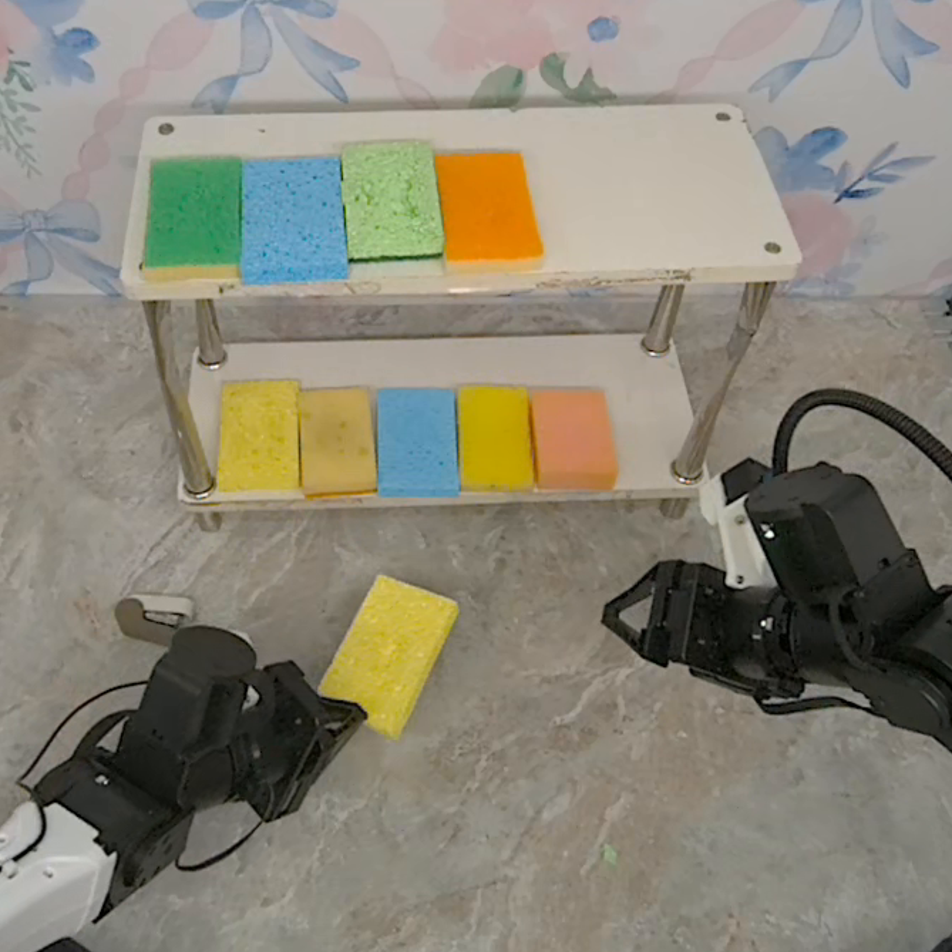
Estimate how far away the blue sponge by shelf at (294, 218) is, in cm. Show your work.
Actual size: about 7.7 cm
Edge pixels: (242, 221), (347, 216)
Size in pixels = sqrt((347 - 242)^2 + (221 - 216)^2) = 105 px
Focal length: about 1060 px
Depth = focal length * actual size / size in pixels = 1060 * 7.7 / 105 = 77.7 cm
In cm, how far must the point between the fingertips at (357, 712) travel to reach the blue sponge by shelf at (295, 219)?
38.9
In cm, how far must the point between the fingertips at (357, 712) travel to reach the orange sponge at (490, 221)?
39.9
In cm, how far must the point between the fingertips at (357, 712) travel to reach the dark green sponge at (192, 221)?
40.3
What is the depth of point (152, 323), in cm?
80.0
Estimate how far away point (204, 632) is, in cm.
70.0
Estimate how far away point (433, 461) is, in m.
0.997
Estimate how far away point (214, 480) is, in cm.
98.3
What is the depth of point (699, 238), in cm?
79.2
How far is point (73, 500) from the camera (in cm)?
106.4
